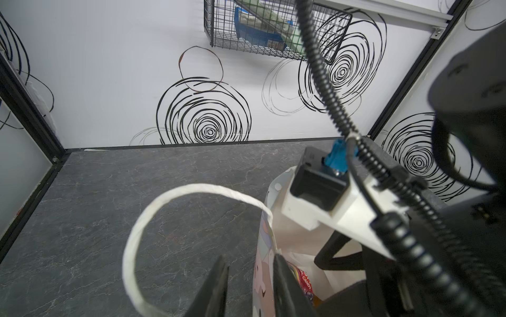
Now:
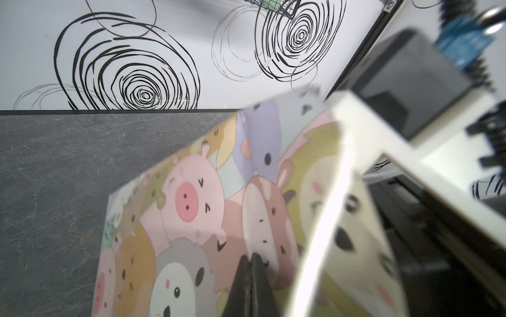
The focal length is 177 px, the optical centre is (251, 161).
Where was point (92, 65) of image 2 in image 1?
[177, 113]
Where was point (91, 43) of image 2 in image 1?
[179, 99]
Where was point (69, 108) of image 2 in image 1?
[160, 143]
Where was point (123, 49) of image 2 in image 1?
[198, 100]
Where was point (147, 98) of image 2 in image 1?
[211, 134]
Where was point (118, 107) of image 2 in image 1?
[191, 141]
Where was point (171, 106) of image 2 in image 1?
[228, 139]
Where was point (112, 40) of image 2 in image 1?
[192, 94]
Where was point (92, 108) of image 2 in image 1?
[174, 142]
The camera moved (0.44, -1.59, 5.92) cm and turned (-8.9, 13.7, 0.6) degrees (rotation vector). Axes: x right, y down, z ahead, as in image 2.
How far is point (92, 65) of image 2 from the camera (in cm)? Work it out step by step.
Same point in image 1: (177, 113)
Lens distortion: small, but non-square pixels can throw off triangulation
Estimated depth: about 40.0 cm
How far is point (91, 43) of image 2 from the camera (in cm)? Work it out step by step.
Same point in image 1: (179, 99)
Lens distortion: small, but non-square pixels can throw off triangulation
Estimated depth: about 37.8 cm
